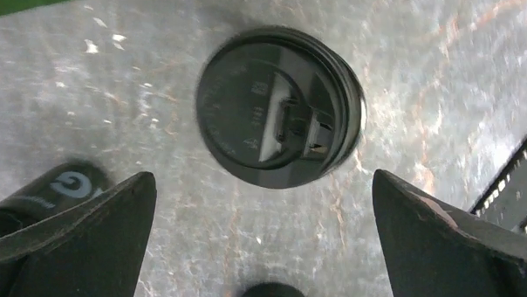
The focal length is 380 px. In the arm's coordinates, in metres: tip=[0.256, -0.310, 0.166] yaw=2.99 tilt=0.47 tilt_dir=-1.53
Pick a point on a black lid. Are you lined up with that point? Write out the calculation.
Black lid: pixel (280, 97)
Where the gripper would land: (272, 126)
Error right in the picture ≈ 0.005 m
Error up in the picture ≈ 0.015 m
Picture right, in the arm's axes = (cos(yaw), sin(yaw)) = (cos(2.99), sin(2.99)) = (-0.989, 0.151)
Picture up, in the arm's axes = (-sin(yaw), cos(yaw)) = (-0.151, -0.989)
Move = error right × picture right + error up × picture up = 0.005 × (-0.989, 0.151) + 0.015 × (-0.151, -0.989) = (-0.007, -0.014) m
Target = tip + move = (0.256, -0.310) + (-0.007, -0.014) = (0.249, -0.324) m
Length of the move = √((-0.007)² + (-0.014)²) = 0.016 m
Lined up (within 0.02 m)? 0.016 < 0.02, so yes
